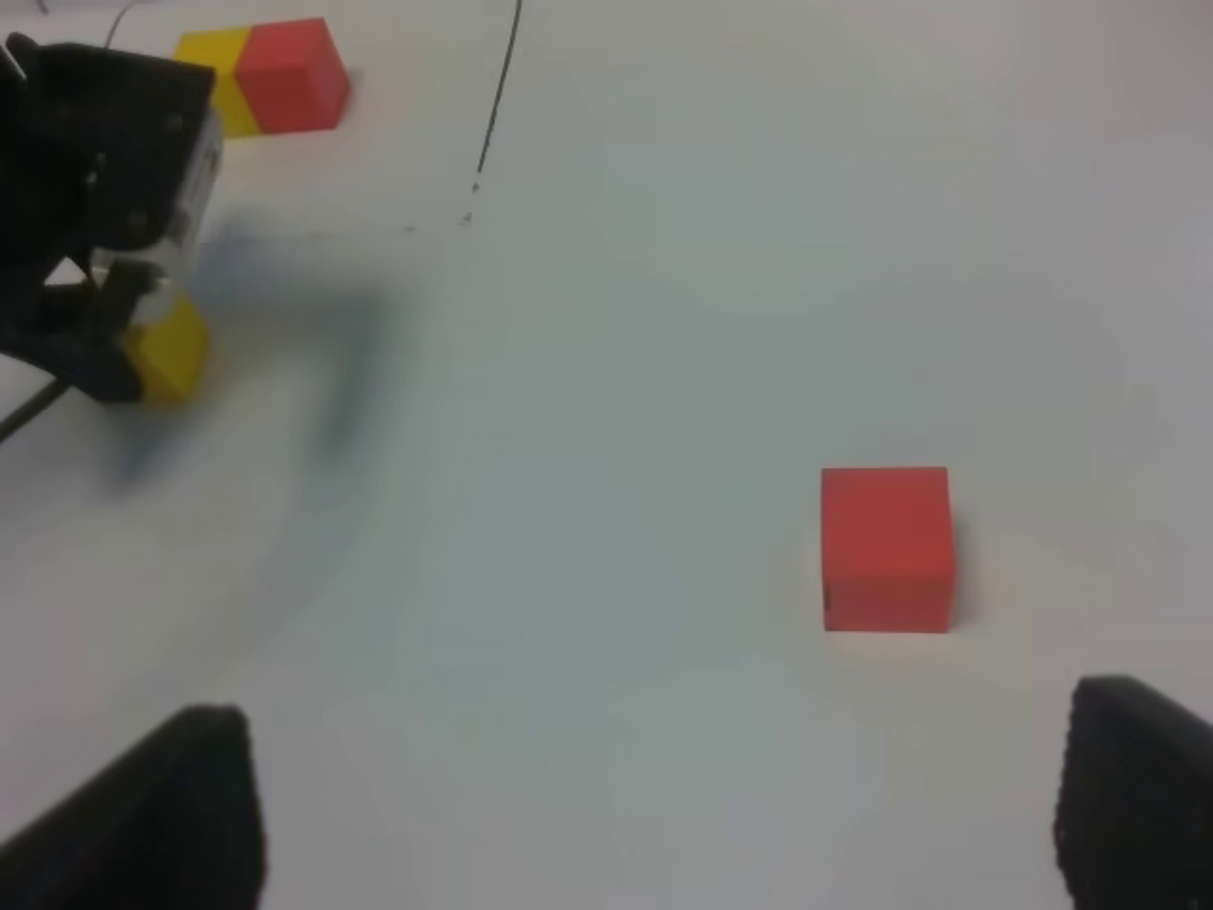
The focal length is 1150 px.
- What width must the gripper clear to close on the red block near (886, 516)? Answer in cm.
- 3.8 cm.
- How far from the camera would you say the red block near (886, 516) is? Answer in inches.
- 14.1 in.
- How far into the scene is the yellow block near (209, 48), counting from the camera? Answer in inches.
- 22.5 in.
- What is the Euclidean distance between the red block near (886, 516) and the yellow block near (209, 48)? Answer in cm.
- 41.6 cm.
